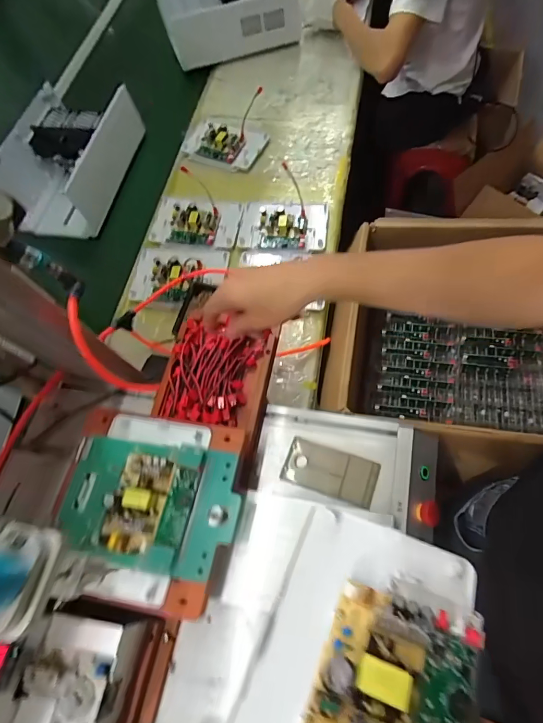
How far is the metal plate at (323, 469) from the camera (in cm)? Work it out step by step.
Edge pixels: (286, 457), (375, 488)
Real size ≈ 12.2 cm
Size in the image = √((375 − 286)² + (488 − 457)²) = 94 px
Focal length ≈ 400 px
Depth = focal length × real size ÷ size in the image = 400 × 12.2 ÷ 94 = 51.9 cm
